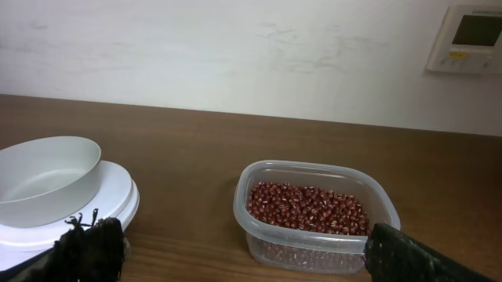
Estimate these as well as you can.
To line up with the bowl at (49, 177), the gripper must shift left.
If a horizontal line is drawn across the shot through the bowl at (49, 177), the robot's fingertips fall below it.
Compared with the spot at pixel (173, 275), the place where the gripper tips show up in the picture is higher.
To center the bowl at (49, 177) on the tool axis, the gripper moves 0.249 meters to the left and 0.101 meters down.
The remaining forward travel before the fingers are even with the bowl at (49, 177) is 0.193 meters.
